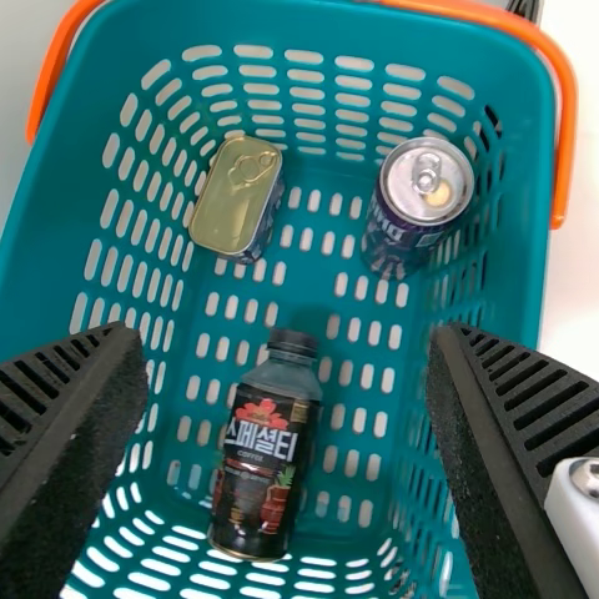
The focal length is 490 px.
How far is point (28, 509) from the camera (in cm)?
6.7
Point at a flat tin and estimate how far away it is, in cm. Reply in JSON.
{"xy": [236, 195], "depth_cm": 39.3}
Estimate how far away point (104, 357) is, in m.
0.102
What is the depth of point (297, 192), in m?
0.442
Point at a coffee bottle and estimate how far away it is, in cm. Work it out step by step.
Location: (256, 506)
Endpoints: (239, 558), (295, 331)
Size in pixels = √((295 - 239)² + (558 - 331)²) = 234 px
Physical size ≈ 16.2 cm
Distance from the camera = focal length × physical size / size in pixels = 490 × 16.2 / 234 = 33.9 cm
